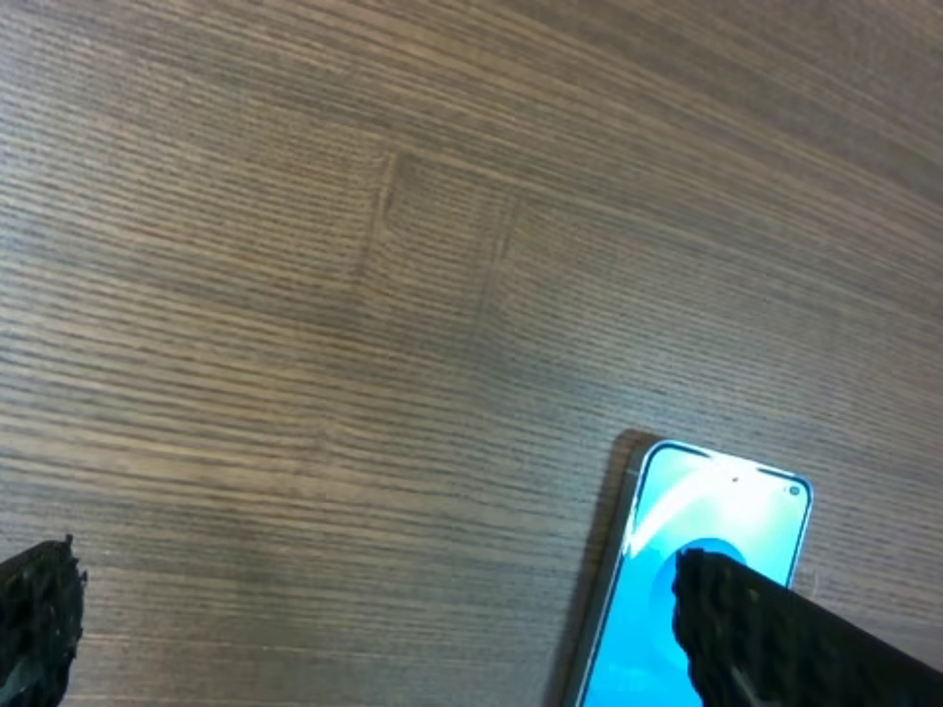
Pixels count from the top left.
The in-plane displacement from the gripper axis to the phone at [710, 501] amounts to 4.0 inches to the right and 2.2 inches down.
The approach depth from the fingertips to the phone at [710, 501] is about 3.5 inches.
